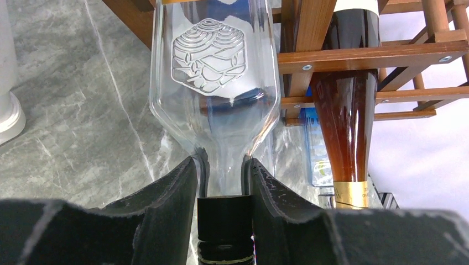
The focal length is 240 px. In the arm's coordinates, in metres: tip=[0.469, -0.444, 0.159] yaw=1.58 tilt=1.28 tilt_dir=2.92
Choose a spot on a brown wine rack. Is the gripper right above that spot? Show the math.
Brown wine rack: at (438, 45)
Going straight down, the gripper lands at: (150, 181)
Error right in the image ≈ 0.121 m
Error up in the image ≈ 0.087 m
Image right, in the arm's axes = (cos(yaw), sin(yaw)) = (cos(1.58), sin(1.58)) = (-0.009, 1.000)
Image up, in the arm's axes = (-sin(yaw), cos(yaw)) = (-1.000, -0.009)
Move = error right × image right + error up × image up = 0.121 × (-0.009, 1.000) + 0.087 × (-1.000, -0.009) = (-0.088, 0.120) m
Target = tip + move = (0.469, -0.444) + (-0.088, 0.120) = (0.381, -0.324) m
Length of the move = √((-0.088)² + 0.120²) = 0.149 m
Lined up (within 0.02 m)? 0.149 ≥ 0.02, so no
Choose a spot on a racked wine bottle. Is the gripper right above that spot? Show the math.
Racked wine bottle: at (344, 89)
Going straight down, the gripper lands at: (150, 181)
Error right in the image ≈ 0.117 m
Error up in the image ≈ 0.080 m
Image right, in the arm's axes = (cos(yaw), sin(yaw)) = (cos(1.58), sin(1.58)) = (-0.009, 1.000)
Image up, in the arm's axes = (-sin(yaw), cos(yaw)) = (-1.000, -0.009)
Move = error right × image right + error up × image up = 0.117 × (-0.009, 1.000) + 0.080 × (-1.000, -0.009) = (-0.081, 0.116) m
Target = tip + move = (0.469, -0.444) + (-0.081, 0.116) = (0.388, -0.328) m
Length of the move = √((-0.081)² + 0.116²) = 0.141 m
Lined up (within 0.02 m)? 0.141 ≥ 0.02, so no
